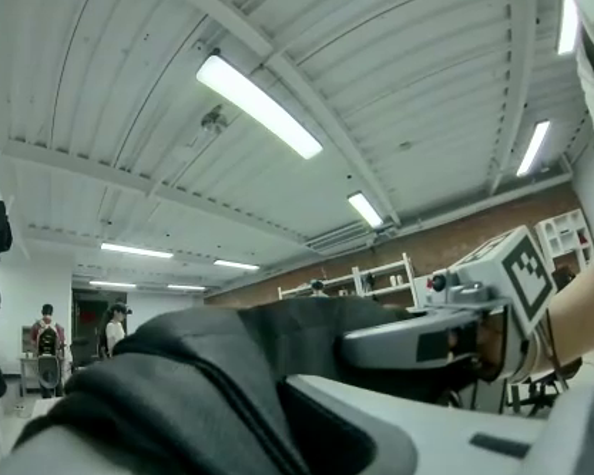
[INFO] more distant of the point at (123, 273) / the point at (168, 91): the point at (123, 273)
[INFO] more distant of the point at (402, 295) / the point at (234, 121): the point at (402, 295)
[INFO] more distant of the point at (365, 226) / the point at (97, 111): the point at (365, 226)
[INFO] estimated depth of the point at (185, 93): 1.45 m
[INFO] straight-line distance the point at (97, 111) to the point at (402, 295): 4.90 m
